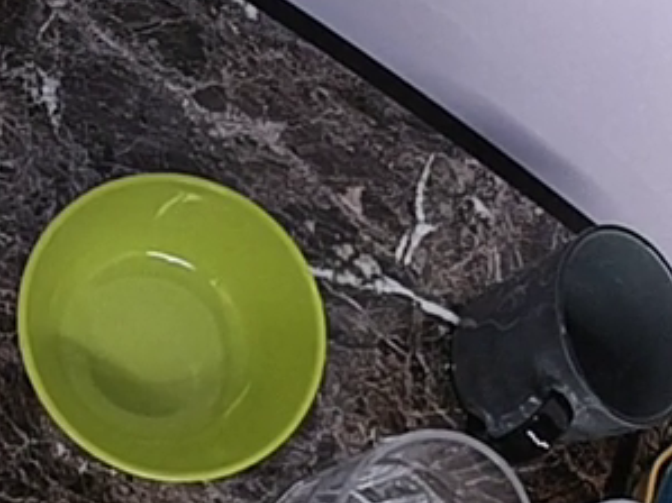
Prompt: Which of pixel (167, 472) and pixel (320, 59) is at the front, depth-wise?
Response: pixel (167, 472)

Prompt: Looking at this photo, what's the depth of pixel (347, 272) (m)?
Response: about 0.366 m

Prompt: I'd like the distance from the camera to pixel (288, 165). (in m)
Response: about 0.373 m

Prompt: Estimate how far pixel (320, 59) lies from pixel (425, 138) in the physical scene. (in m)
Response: about 0.072 m

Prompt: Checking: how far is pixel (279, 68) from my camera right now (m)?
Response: about 0.392 m

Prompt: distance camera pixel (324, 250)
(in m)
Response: about 0.365 m

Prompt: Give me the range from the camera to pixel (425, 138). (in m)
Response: about 0.418 m

